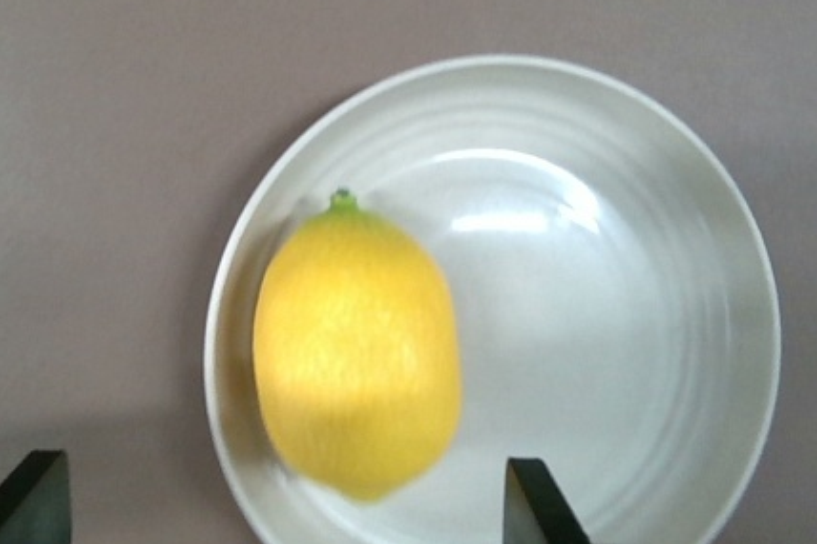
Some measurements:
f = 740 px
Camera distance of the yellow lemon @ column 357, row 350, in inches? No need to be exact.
8 inches

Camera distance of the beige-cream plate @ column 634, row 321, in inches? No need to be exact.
10 inches

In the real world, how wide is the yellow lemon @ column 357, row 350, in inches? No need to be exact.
2 inches

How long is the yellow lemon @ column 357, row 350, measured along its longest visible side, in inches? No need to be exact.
3 inches

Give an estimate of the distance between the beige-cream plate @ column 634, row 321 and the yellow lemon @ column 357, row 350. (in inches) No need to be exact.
5 inches

